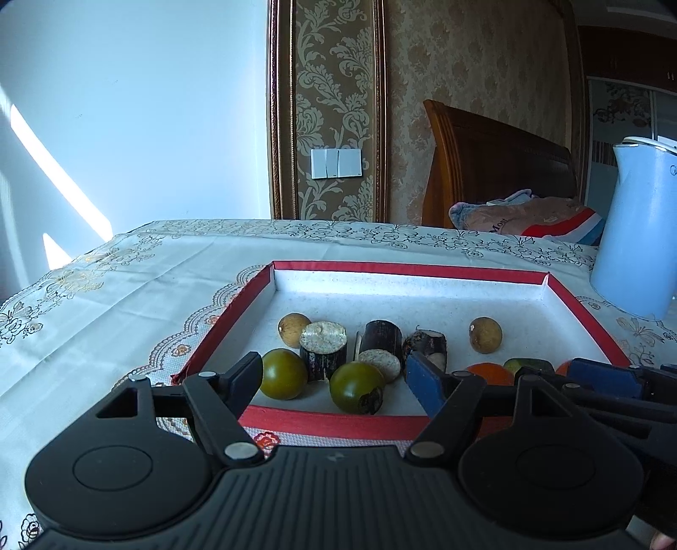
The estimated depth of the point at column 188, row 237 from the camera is 54 centimeters.
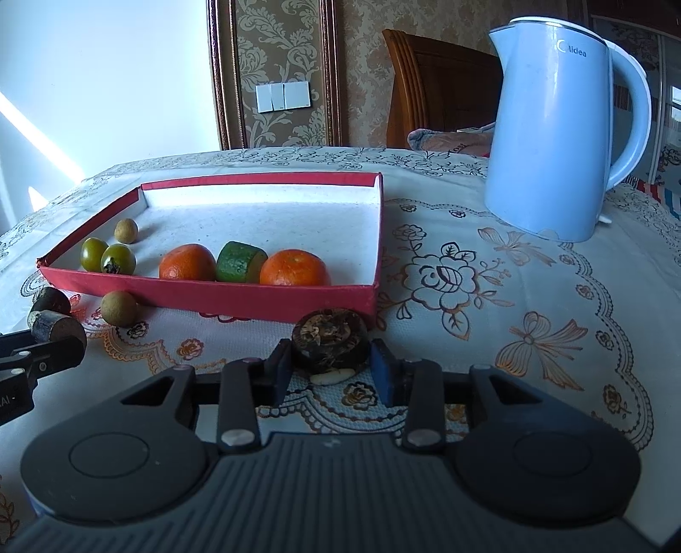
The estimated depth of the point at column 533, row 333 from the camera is 17 centimeters.
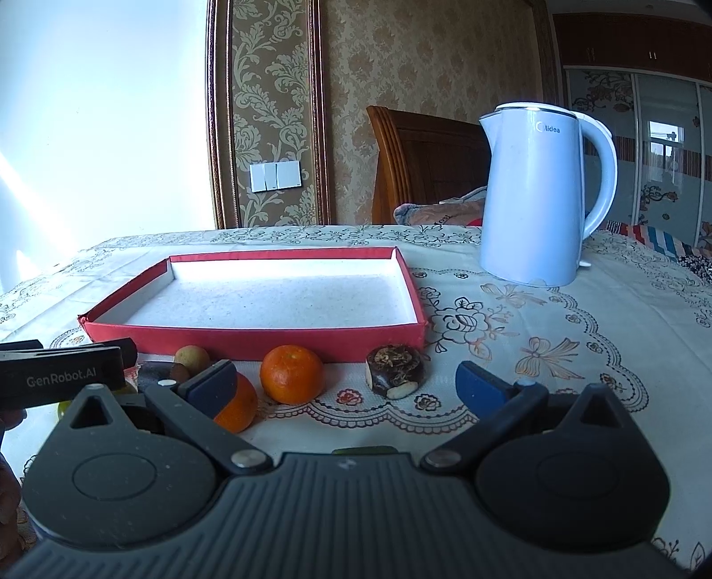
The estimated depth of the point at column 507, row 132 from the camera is 35 centimeters.
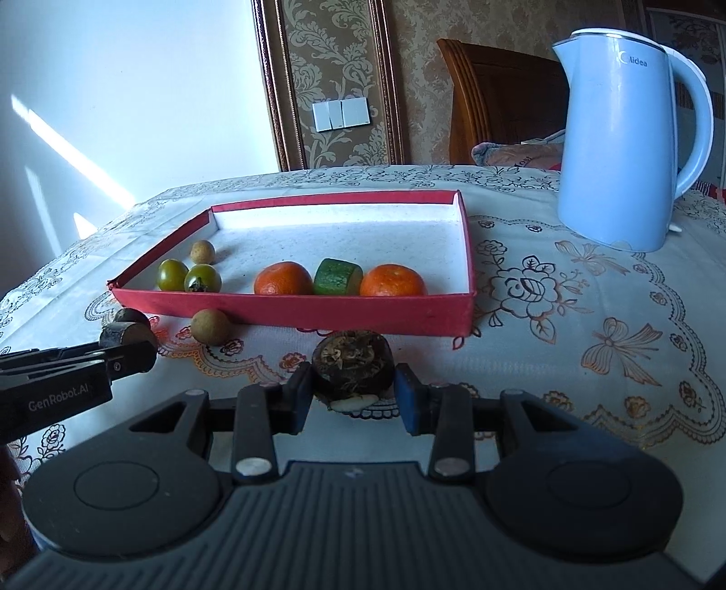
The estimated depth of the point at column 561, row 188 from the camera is 33 centimeters.
